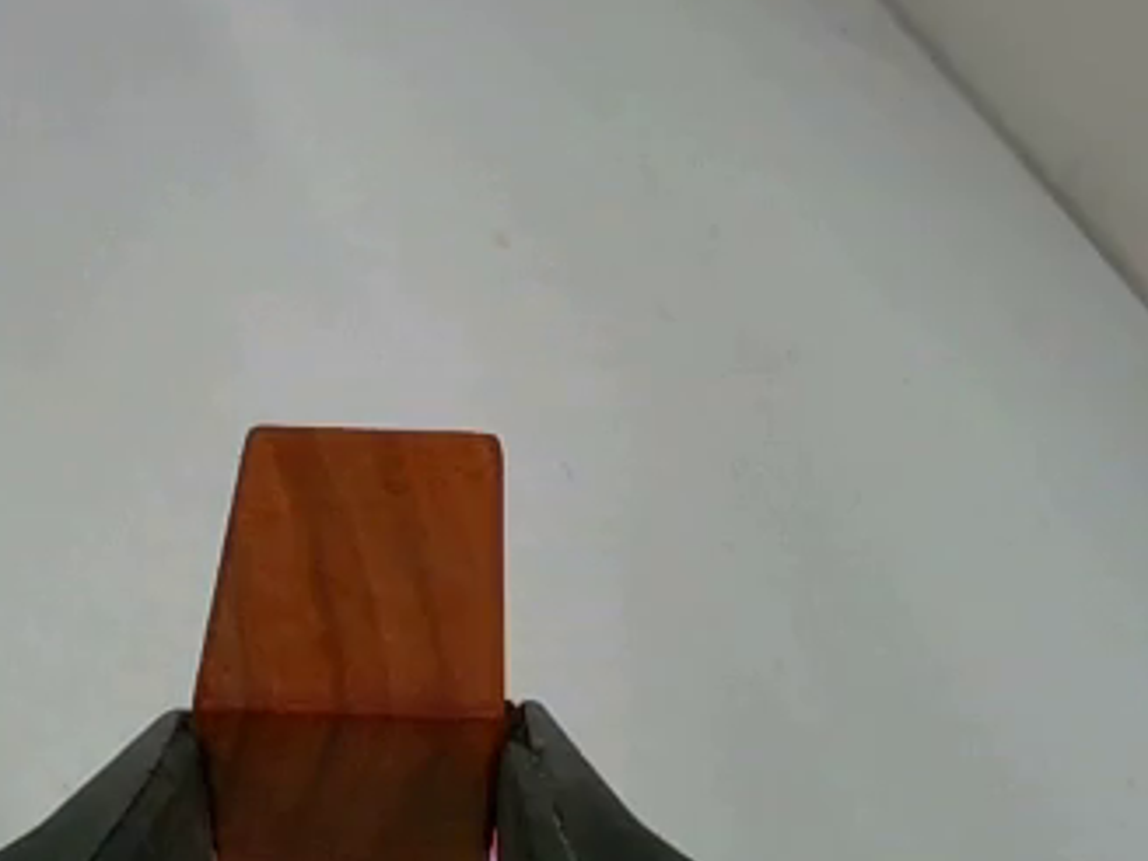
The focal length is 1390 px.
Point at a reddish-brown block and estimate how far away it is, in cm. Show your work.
Pixel: (355, 635)
Edges: (198, 680), (502, 689)
Size in pixels = √((502 − 198)² + (689 − 680)²) = 304 px
True size ≈ 3.1 cm
Distance = focal length × true size / size in pixels = 1390 × 3.1 / 304 = 14.2 cm
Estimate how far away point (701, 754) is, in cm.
46.1
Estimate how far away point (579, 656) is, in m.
0.478
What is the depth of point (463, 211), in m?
0.591
